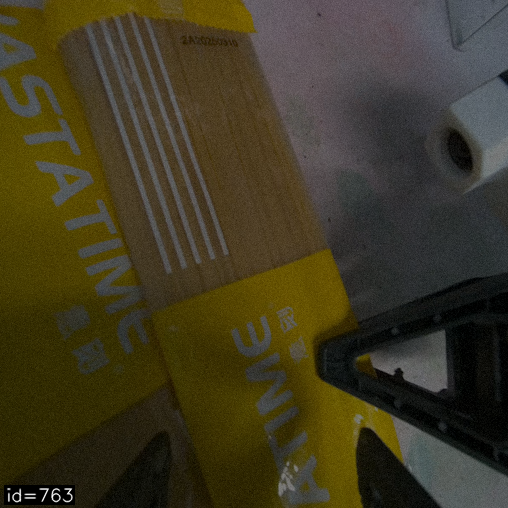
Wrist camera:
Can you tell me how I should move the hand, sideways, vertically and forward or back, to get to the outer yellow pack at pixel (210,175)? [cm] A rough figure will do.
left: 2 centimeters, up: 7 centimeters, forward: 6 centimeters

